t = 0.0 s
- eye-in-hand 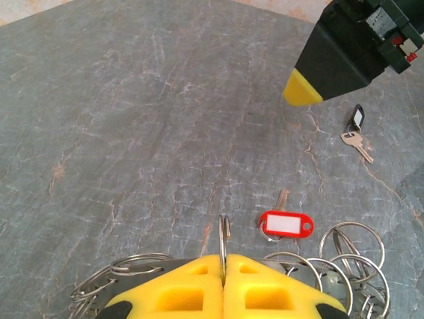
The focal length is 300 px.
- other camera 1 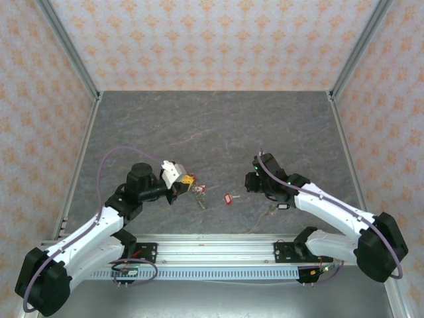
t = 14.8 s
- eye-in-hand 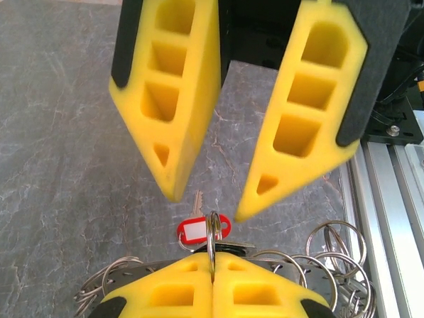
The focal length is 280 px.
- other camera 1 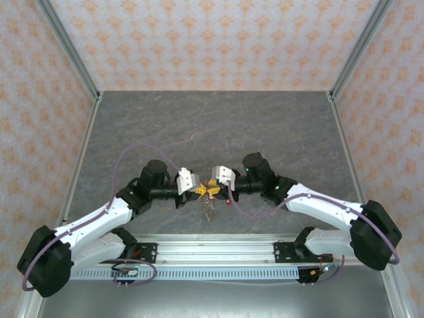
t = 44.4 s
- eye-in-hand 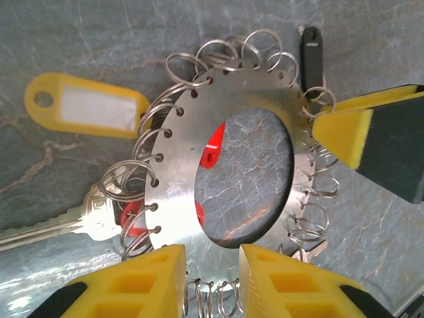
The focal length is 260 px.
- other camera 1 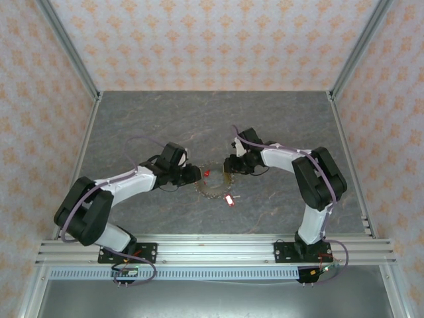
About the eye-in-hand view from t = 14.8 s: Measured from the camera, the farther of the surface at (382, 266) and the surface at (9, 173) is the surface at (9, 173).
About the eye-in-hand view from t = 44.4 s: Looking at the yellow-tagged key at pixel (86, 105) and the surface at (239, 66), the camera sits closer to the yellow-tagged key at pixel (86, 105).
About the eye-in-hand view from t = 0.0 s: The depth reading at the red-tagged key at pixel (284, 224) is 265 mm.
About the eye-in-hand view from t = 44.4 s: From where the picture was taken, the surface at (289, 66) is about 176 mm away.
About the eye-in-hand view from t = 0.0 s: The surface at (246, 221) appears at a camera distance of 280 mm.
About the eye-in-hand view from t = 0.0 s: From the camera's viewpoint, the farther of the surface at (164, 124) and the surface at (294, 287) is the surface at (164, 124).
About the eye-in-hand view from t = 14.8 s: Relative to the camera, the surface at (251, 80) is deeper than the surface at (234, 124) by 66 mm.
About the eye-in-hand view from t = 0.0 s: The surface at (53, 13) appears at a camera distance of 572 mm.
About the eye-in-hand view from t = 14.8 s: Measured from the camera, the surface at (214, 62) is 95 mm away.
